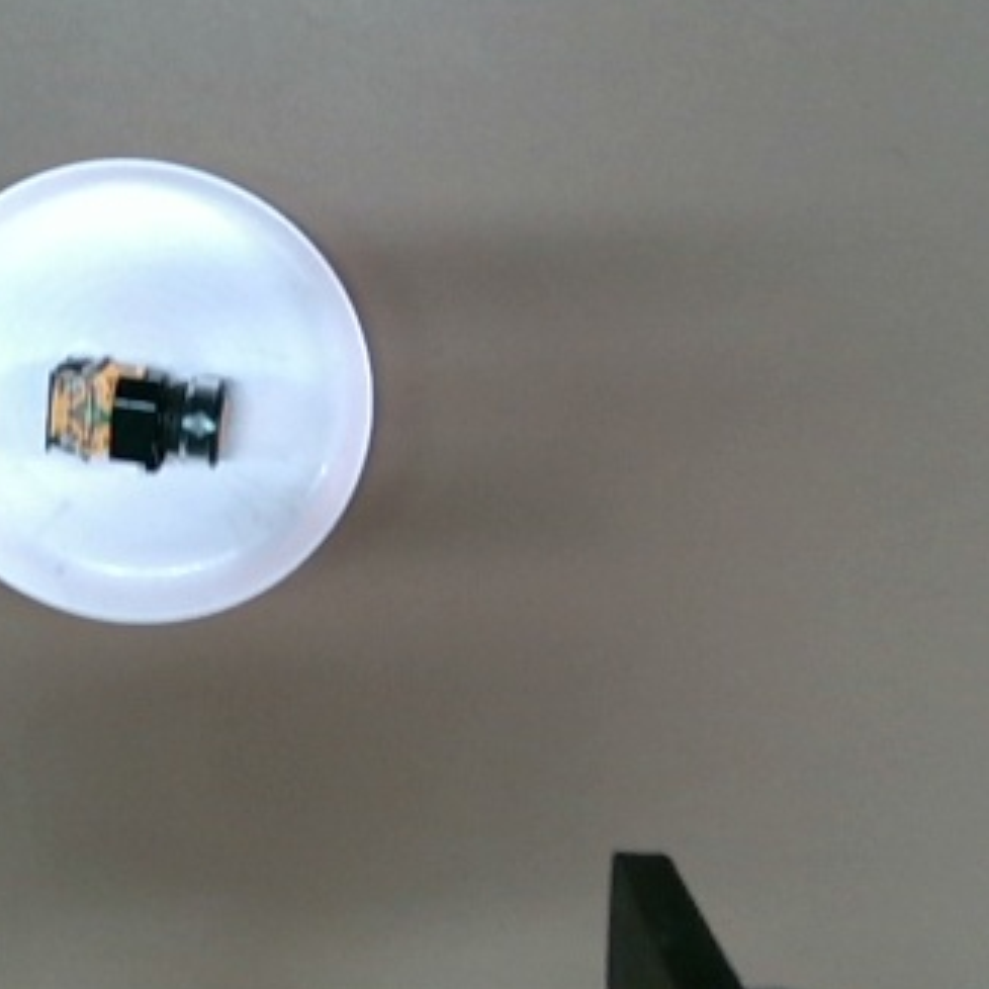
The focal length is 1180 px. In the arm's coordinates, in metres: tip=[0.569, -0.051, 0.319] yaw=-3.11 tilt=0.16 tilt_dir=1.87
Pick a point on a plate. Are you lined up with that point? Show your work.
Plate: pixel (153, 265)
Going straight down, the gripper lands at: (283, 392)
Offset right in the picture ≈ -0.049 m
Offset up in the picture ≈ 0.052 m
Picture right, in the arm's axes = (cos(yaw), sin(yaw)) = (cos(-3.11), sin(-3.11)) = (-1.000, -0.032)
Picture up, in the arm's axes = (-sin(yaw), cos(yaw)) = (0.032, -1.000)
Move = offset right * picture right + offset up * picture up = -0.049 * (-1.000, -0.032) + 0.052 * (0.032, -1.000) = (0.051, -0.050) m
New position = tip + move = (0.569, -0.051) + (0.051, -0.050) = (0.620, -0.101) m
Length of the move = sqrt(0.051^2 + (-0.050)^2) = 0.071 m
Lined up (within 0.02 m)? 0.071 >= 0.02, so no
